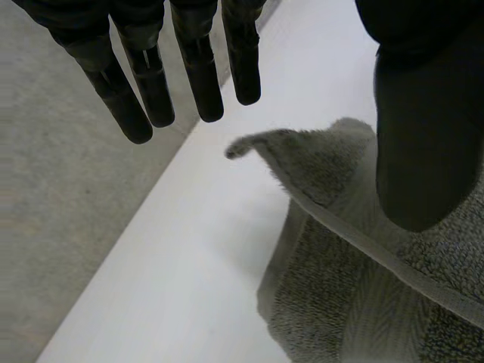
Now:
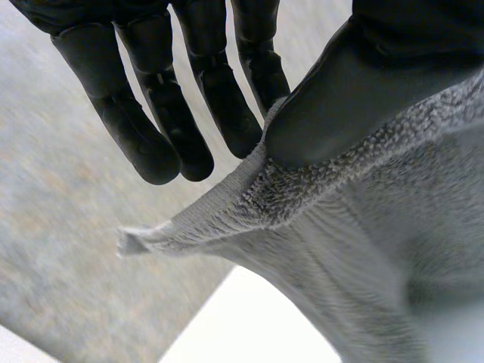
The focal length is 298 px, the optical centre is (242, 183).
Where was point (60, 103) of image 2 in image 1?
out of view
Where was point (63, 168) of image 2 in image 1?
out of view
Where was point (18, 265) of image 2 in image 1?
out of view
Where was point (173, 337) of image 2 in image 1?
[68, 304]
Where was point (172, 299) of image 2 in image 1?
[57, 261]
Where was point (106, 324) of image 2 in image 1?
out of view
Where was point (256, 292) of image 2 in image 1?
[160, 235]
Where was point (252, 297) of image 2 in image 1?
[156, 242]
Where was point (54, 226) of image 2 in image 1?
out of view
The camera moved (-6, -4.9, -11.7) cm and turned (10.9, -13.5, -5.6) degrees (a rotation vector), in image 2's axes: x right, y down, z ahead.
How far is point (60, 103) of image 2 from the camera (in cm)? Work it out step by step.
Match in image 1: out of view, so can't triangulate
Depth by eye: about 60.8 cm
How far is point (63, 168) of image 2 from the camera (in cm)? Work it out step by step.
Match in image 1: out of view, so can't triangulate
Depth by eye: about 61.1 cm
